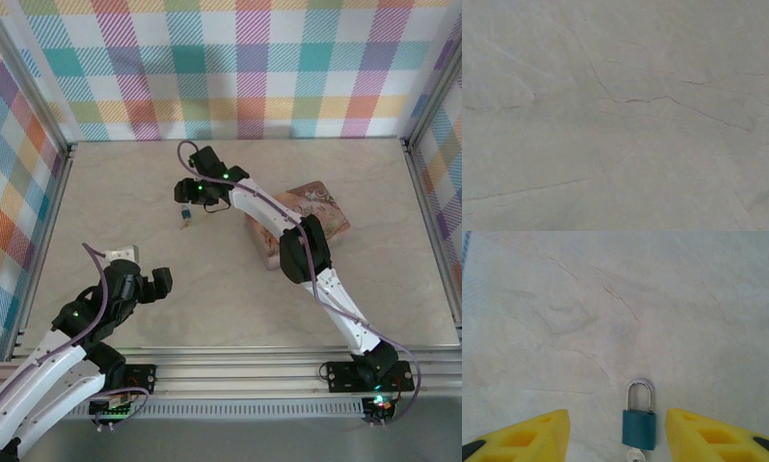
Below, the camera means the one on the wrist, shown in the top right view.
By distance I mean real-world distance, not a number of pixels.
Based on this photo, what's the distance between point (x=675, y=228) and point (x=519, y=169)? Tell me briefly.
Approximately 9.5 centimeters.
Point (x=712, y=86) vs point (x=519, y=169): is the first one farther from the camera? Return a boolean.
true
Distance of point (x=525, y=192) from the lens? Tell me briefly.
Maybe 21.0 centimeters.
At what distance from the camera does point (x=502, y=117) appear? Tell me briefly.
Depth: 22.2 centimeters.
